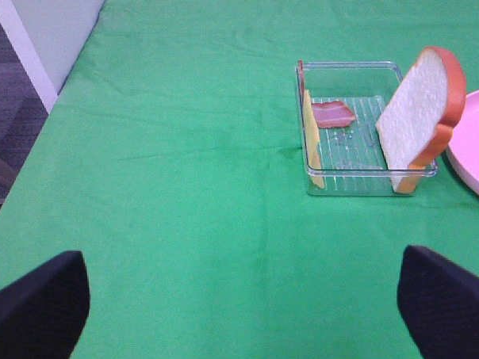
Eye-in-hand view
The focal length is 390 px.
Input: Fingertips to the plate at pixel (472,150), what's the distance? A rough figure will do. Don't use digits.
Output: Forty-five centimetres.
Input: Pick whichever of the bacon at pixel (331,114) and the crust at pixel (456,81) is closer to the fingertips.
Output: The crust.
